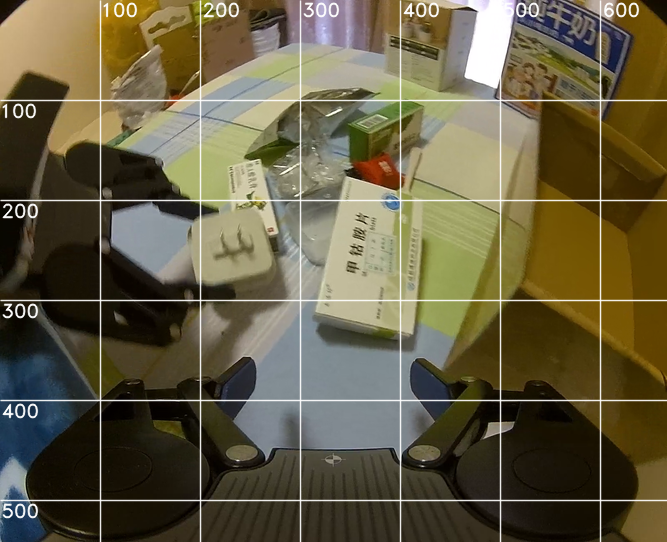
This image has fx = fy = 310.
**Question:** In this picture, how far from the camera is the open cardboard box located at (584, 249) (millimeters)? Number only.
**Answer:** 283

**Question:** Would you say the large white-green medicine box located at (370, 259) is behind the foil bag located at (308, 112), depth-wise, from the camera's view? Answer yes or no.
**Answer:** No.

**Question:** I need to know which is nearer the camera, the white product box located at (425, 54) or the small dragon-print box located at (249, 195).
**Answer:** small dragon-print box

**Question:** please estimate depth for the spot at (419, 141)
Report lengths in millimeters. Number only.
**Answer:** 389

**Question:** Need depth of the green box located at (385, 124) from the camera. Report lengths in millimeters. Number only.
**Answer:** 316

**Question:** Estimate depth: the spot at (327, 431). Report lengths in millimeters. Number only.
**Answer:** 201

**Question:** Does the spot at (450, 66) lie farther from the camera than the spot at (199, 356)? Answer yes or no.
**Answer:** Yes.

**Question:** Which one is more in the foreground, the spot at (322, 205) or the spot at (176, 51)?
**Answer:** spot at (322, 205)

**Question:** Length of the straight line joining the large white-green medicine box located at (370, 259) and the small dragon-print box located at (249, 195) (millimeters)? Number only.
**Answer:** 144

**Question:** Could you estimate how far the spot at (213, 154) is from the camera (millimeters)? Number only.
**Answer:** 390

